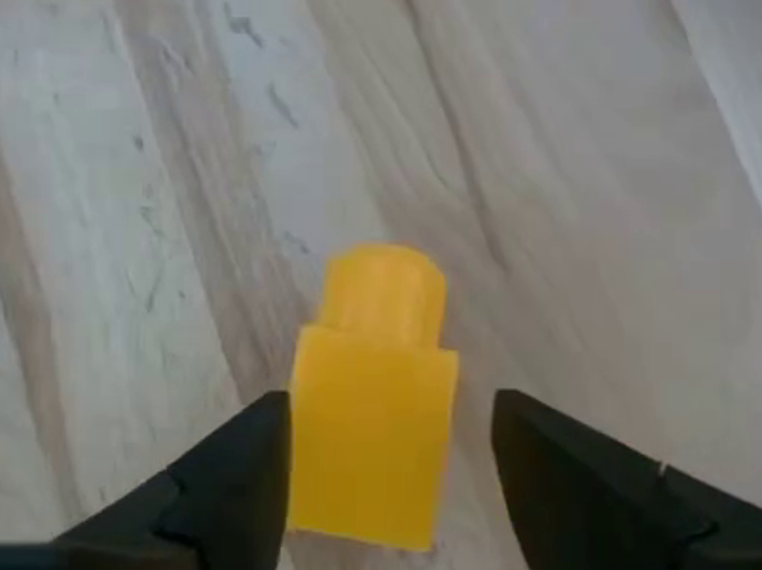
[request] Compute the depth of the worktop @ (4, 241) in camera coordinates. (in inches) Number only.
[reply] 5.9
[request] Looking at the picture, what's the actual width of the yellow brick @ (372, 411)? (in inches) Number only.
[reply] 1.1
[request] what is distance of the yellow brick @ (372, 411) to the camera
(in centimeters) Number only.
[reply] 10.7
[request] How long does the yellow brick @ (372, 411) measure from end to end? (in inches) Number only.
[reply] 2.1
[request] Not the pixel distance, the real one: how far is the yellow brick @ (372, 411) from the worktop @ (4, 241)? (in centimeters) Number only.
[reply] 10.2
